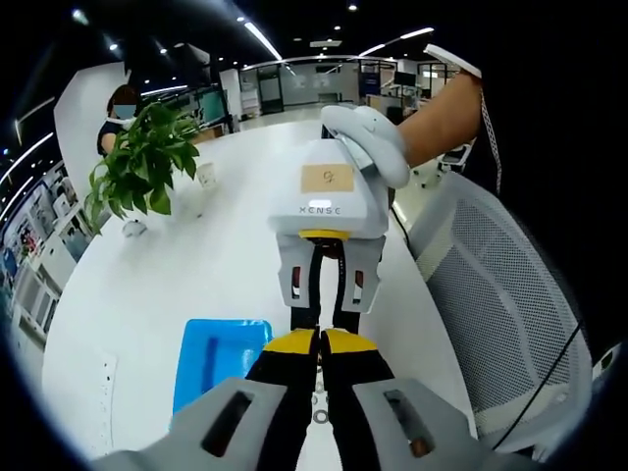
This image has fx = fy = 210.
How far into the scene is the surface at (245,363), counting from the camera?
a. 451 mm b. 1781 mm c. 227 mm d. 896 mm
c
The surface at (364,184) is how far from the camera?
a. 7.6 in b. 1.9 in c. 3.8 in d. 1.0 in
c
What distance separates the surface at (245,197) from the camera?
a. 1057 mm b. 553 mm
b
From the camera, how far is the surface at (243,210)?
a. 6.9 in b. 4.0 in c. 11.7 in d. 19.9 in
d
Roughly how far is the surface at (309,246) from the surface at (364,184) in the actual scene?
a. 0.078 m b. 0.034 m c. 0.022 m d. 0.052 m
a
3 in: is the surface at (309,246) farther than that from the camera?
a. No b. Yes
b
